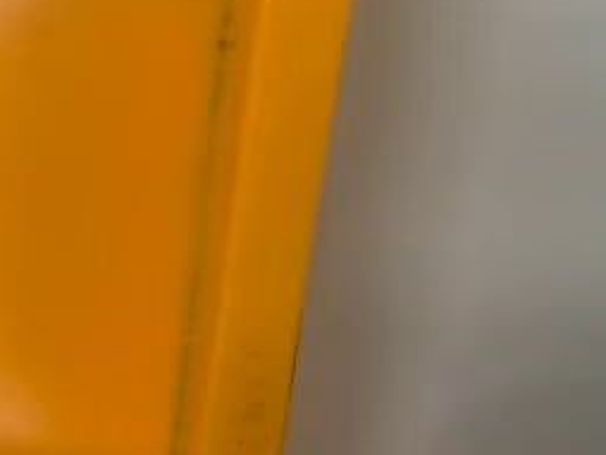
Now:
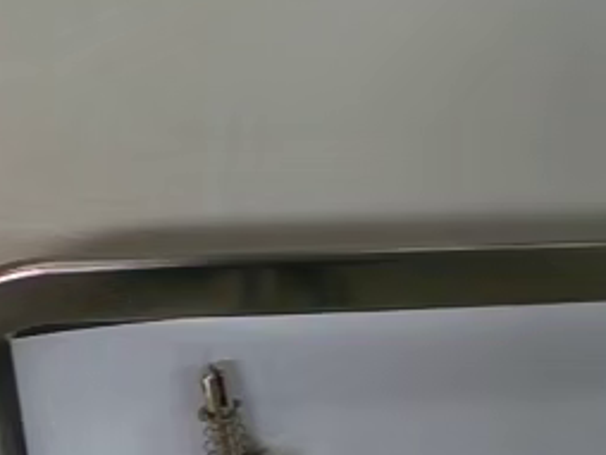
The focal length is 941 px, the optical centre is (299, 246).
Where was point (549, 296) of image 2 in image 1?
out of view
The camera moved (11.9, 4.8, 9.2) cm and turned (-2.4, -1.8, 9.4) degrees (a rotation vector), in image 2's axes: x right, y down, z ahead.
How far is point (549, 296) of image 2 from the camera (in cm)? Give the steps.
Match in image 1: out of view, so can't triangulate
Depth by eye ≈ 16.8 cm
